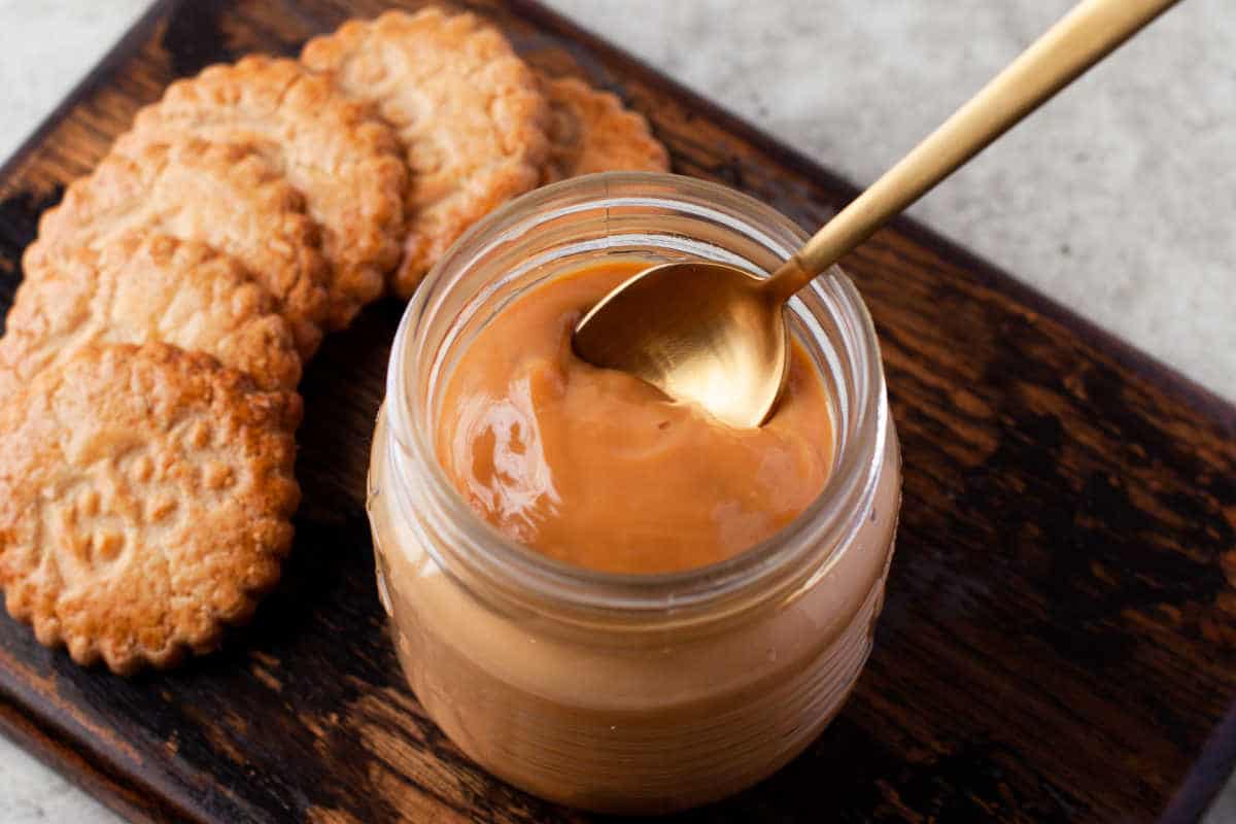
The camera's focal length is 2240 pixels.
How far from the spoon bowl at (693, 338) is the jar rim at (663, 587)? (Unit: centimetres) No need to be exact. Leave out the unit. 6
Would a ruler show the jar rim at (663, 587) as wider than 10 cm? No.
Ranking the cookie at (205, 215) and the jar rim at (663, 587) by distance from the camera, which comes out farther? cookie
